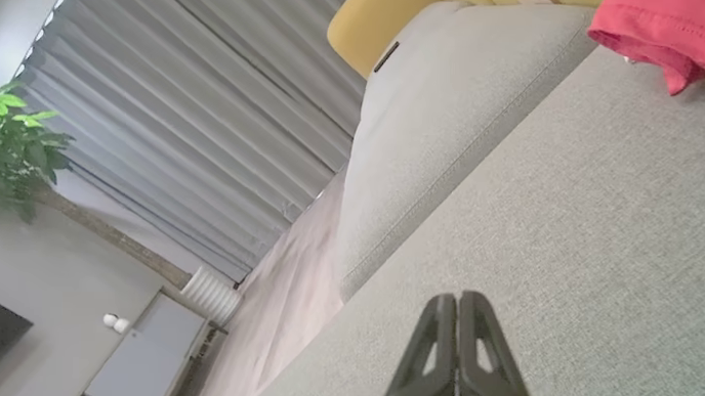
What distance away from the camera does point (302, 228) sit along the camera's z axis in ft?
12.119

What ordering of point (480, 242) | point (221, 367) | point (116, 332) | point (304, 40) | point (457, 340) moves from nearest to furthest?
point (457, 340), point (480, 242), point (221, 367), point (116, 332), point (304, 40)

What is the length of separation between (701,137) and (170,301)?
10.992ft

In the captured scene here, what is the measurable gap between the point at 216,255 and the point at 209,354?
1.230m

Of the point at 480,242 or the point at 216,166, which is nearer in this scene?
the point at 480,242

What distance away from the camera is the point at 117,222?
163.37 inches

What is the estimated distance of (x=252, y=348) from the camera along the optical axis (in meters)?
2.549

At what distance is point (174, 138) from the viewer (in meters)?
4.169

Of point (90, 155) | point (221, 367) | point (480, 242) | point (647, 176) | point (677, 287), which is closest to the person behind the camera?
point (677, 287)

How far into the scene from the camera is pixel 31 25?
395.9 centimetres

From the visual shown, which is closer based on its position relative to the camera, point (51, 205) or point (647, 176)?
point (647, 176)

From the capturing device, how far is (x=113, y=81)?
13.306 ft

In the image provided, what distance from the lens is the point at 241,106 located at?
404.6 cm

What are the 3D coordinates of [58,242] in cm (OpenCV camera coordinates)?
(-185.9, 30.2, 360.4)

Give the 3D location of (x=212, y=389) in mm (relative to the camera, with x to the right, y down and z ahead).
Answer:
(-726, 1000, 2691)

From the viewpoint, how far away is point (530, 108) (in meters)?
0.642

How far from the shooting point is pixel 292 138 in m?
4.098

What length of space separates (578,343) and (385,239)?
1.701 feet

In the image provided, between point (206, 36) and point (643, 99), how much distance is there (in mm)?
3931

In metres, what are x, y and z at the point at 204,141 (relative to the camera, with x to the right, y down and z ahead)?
(-1.084, -0.404, 4.155)

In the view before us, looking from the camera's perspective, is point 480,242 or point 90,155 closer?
point 480,242

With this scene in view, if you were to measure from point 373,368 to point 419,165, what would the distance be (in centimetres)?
44.1

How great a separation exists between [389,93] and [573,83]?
3.302 ft
